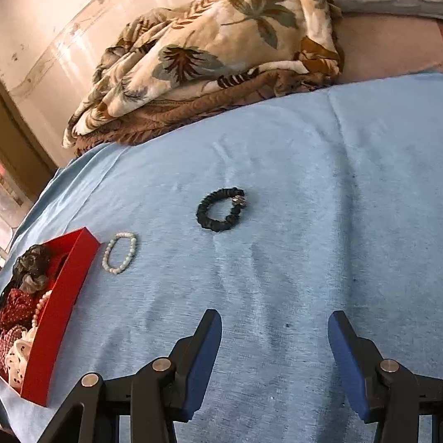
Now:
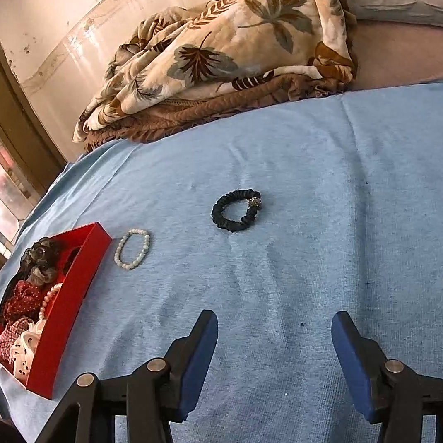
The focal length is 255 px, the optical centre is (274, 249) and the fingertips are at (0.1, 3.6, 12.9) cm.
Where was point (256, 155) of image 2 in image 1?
[241, 153]
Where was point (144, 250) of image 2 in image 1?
[131, 253]
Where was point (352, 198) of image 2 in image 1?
[337, 192]
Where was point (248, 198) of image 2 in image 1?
[232, 196]
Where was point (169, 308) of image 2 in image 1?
[155, 312]
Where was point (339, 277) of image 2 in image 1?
[324, 275]
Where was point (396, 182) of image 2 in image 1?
[383, 173]
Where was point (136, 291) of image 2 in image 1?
[123, 295]
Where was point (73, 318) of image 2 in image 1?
[64, 324]
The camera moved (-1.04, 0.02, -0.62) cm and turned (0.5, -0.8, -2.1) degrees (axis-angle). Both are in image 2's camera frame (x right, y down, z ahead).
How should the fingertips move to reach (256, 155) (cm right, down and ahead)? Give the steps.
Match in image 1: (241, 153)
Lens distortion: small
Corrected for the turn = (241, 153) rotated by (-0.5, 0.8, 2.1) degrees = (248, 155)
Shift in x = 248 - 256 = -8 px, too small to triangulate
Estimated depth: about 32.6 cm
Right of the camera: about -2.4 cm
Down from the camera: about -12.6 cm
Offset = (right, down, depth) - fingertips = (-2.4, -12.6, 32.6) - (0.1, 3.6, 12.9) = (-2.5, -16.2, 19.7) cm
Between the fingers? no
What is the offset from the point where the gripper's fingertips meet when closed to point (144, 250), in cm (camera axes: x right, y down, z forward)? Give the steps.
Match in image 1: (131, 253)
Lens distortion: too large to triangulate
Estimated depth: about 26.3 cm
Right of the camera: about -14.7 cm
Down from the camera: about 0.1 cm
Offset = (right, down, depth) - fingertips = (-14.7, 0.1, 26.3) - (0.1, 3.6, 12.9) = (-14.8, -3.5, 13.4) cm
Between the fingers? no
